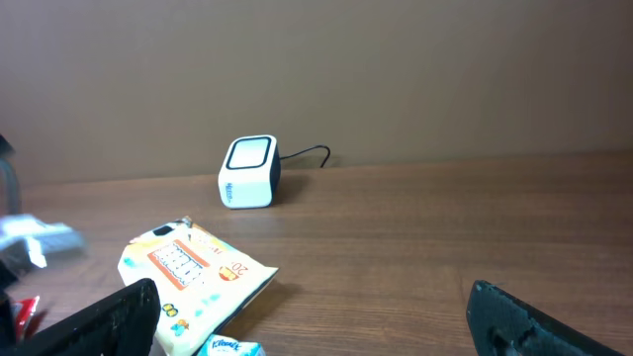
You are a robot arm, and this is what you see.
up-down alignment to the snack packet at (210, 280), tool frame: down: 170 mm
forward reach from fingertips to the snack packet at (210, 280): 191 mm
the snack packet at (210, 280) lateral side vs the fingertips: left
